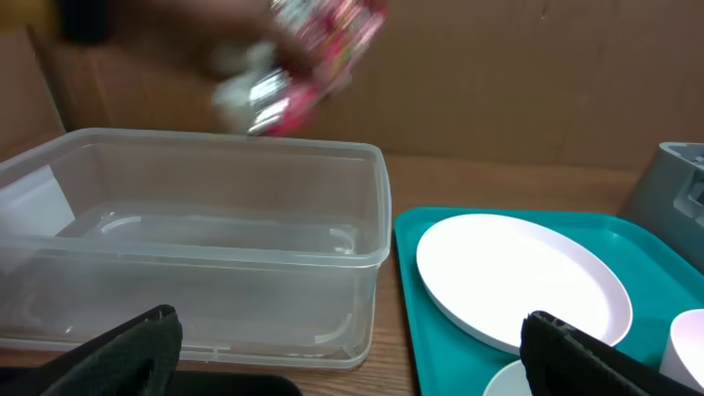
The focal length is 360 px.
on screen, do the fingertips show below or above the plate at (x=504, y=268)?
below

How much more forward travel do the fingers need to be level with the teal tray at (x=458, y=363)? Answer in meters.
0.117

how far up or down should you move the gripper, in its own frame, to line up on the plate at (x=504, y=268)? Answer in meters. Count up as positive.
-0.150

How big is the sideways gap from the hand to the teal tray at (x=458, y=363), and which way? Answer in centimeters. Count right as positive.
+8.0

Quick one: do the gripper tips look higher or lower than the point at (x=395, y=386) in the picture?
higher

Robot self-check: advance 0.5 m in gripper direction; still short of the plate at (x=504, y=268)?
no

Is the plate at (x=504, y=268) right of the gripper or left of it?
right

